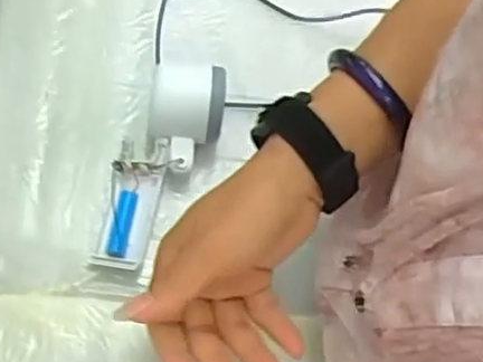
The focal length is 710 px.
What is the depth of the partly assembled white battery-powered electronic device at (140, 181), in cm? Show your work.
Opposite edges: (203, 65), (113, 267)
Actual span: about 16.7 cm
Apparent span = sqrt((203 - 113)^2 + (267 - 65)^2) = 221 px
Distance = focal length * actual span / apparent span = 710 * 16.7 / 221 = 53.7 cm
